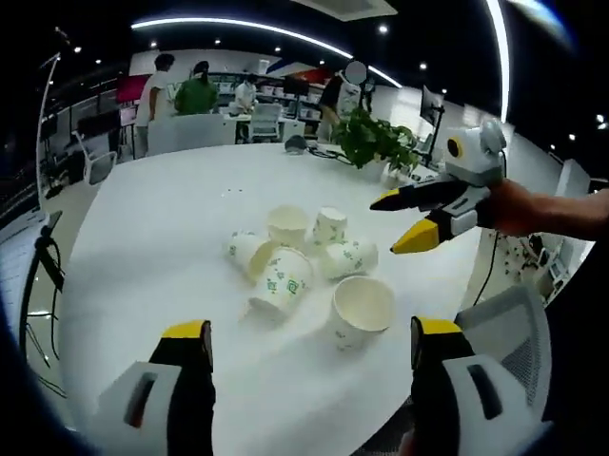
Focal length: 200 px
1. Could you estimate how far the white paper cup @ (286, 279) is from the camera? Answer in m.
0.254
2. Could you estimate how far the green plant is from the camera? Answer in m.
0.709
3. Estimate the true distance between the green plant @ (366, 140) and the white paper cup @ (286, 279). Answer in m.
0.662
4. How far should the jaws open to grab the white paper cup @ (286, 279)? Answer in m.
0.063
